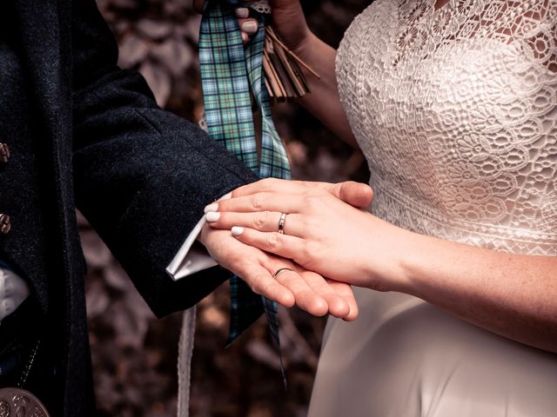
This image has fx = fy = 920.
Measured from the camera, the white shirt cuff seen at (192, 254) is 856 mm away.
